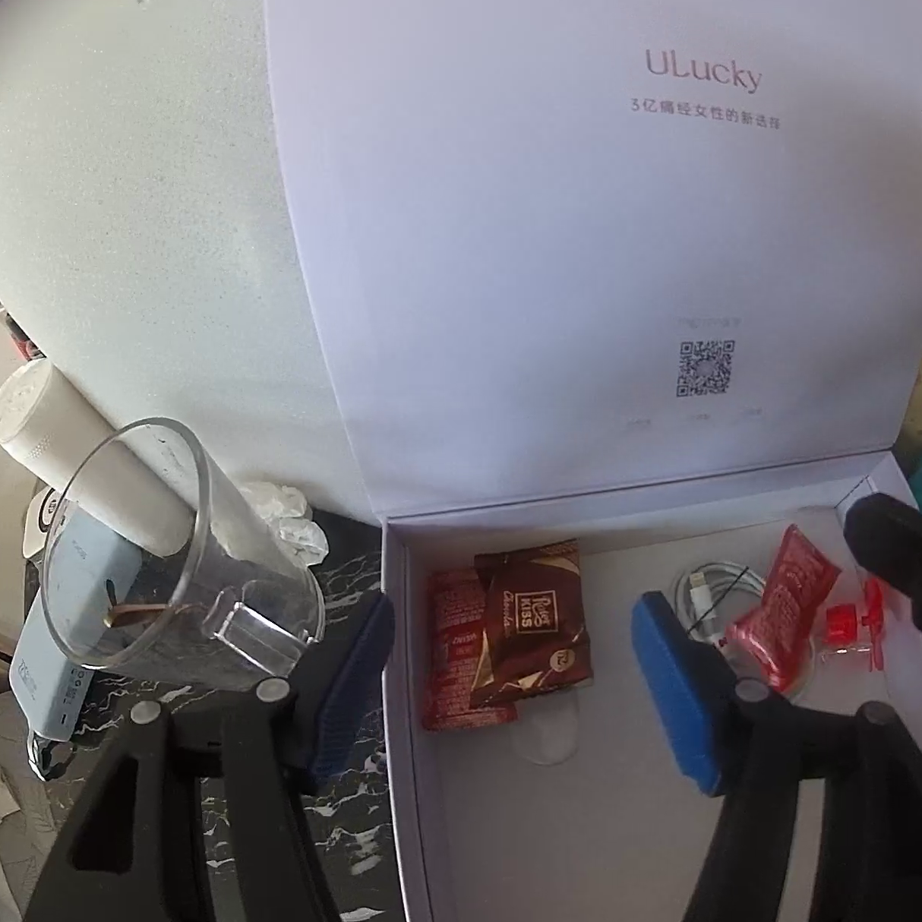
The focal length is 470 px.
Does a 0.97in opening suffice to grasp the brown chocolate wrapper @ <536, 639> across its width?
(A) No (B) Yes
=> (A) No
Along the viewing direction, how far away is the red snack packet @ <777, 628>?
(A) 6.3in (B) 3.0in
=> (A) 6.3in
need distance the red snack packet @ <777, 628> to the brown chocolate wrapper @ <536, 639>
(A) 3.9in (B) 7.8in
=> (A) 3.9in
